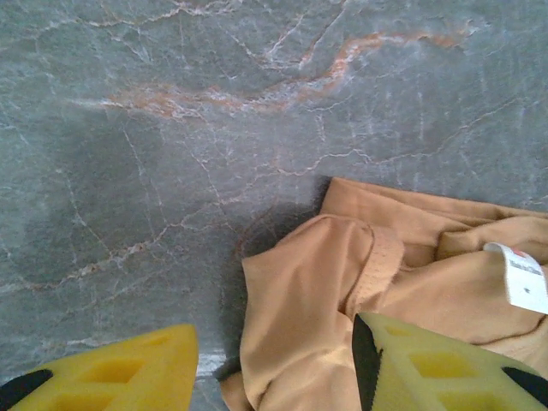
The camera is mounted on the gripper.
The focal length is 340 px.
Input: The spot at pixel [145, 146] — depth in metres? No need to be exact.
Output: Around 0.11 meters
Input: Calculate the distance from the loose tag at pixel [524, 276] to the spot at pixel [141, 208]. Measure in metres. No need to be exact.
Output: Around 0.17 meters
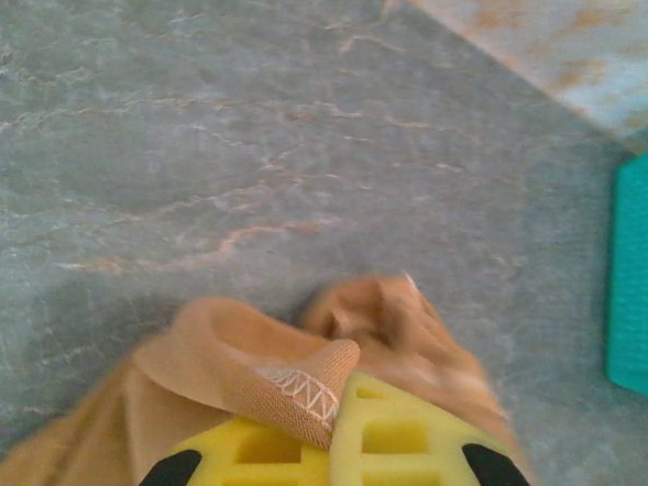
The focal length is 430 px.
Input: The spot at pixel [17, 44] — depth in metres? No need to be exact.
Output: Around 0.25 meters
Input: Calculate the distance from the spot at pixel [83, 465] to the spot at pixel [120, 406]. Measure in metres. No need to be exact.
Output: Around 0.03 meters
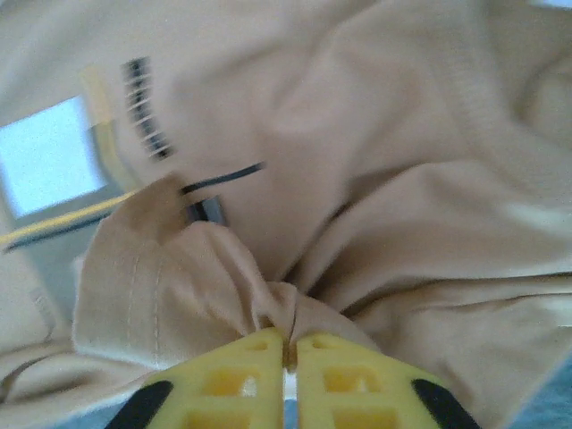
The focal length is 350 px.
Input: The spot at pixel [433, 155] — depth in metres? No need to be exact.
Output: Around 0.13 meters
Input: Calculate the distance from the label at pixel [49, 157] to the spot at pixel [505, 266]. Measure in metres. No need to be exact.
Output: Around 0.21 meters
